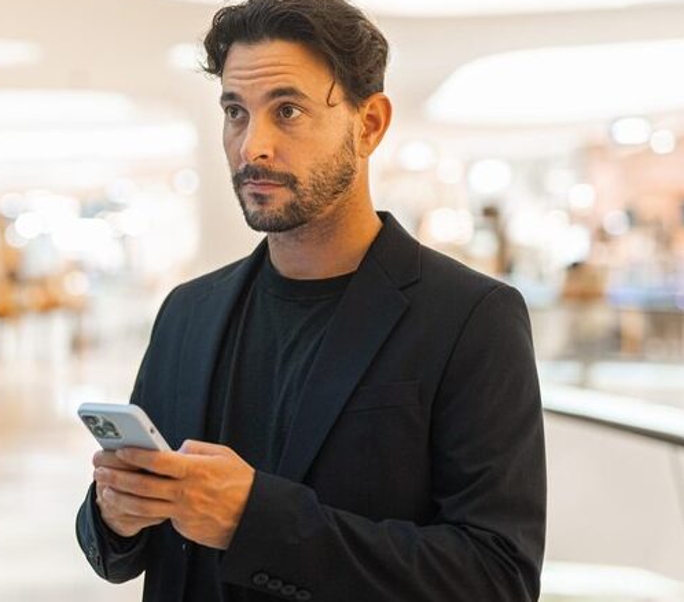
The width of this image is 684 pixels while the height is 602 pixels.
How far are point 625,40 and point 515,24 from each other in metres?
1.04

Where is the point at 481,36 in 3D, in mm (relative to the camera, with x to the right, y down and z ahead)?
(1270, -2408, 11316)

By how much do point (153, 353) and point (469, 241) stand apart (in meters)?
19.6

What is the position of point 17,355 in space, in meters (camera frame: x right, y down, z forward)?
(-5.56, 0.93, 21.44)

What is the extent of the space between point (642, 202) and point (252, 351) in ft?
68.3

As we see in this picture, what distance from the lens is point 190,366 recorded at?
1.85m

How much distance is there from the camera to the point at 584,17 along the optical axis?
10693 millimetres

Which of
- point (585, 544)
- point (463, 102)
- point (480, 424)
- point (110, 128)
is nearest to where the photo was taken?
point (480, 424)

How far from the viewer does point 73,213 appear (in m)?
29.5

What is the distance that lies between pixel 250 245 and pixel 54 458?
11.8 feet

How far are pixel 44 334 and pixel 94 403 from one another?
78.8ft

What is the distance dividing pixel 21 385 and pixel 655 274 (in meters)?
10.2

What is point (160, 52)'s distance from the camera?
464 inches

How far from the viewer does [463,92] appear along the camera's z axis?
17.8 meters

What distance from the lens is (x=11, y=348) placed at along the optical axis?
22715 mm

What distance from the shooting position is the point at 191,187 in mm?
27367

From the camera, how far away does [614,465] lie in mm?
8347

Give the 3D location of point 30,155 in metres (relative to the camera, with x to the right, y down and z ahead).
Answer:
(-6.54, -3.05, 26.31)

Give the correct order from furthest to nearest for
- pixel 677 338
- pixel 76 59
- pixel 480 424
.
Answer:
pixel 677 338 > pixel 76 59 > pixel 480 424

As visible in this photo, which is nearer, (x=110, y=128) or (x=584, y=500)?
(x=584, y=500)

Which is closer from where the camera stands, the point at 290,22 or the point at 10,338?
the point at 290,22

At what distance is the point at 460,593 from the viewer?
1597 mm

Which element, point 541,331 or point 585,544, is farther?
point 541,331
